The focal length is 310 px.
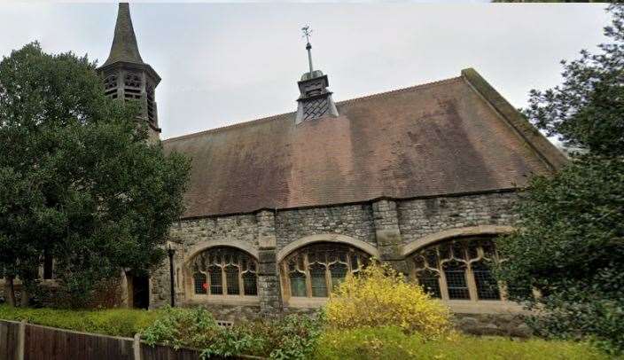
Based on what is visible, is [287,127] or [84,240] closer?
[84,240]

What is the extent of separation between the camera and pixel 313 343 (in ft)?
15.6

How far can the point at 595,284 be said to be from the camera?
11.4ft

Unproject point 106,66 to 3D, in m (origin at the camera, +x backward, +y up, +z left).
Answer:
(-16.42, 5.97, 10.76)

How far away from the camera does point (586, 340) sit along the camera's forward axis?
3414 mm

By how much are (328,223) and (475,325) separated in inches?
213

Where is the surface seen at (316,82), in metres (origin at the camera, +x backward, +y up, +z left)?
(-16.52, 5.16, -0.26)

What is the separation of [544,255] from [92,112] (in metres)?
11.0

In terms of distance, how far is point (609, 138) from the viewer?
3734mm

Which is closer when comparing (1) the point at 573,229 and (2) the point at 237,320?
(1) the point at 573,229

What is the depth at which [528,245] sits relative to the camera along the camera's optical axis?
4492 mm

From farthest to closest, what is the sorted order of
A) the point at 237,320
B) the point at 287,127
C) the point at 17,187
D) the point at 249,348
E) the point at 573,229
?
the point at 287,127 → the point at 237,320 → the point at 17,187 → the point at 249,348 → the point at 573,229

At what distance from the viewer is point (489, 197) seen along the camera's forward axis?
31.3 ft

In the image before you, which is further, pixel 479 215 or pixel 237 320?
pixel 237 320

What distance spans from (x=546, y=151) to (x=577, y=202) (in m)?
7.49

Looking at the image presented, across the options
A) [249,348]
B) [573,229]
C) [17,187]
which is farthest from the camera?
[17,187]

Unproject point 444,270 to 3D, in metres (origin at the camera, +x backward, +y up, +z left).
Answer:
(-10.16, -2.95, -4.30)

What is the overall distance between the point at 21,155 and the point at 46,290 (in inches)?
148

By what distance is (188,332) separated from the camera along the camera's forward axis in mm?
5805

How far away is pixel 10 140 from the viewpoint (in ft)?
25.8

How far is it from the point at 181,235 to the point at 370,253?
7.86m

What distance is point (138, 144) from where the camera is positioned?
9594 mm

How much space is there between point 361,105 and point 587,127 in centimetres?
1229
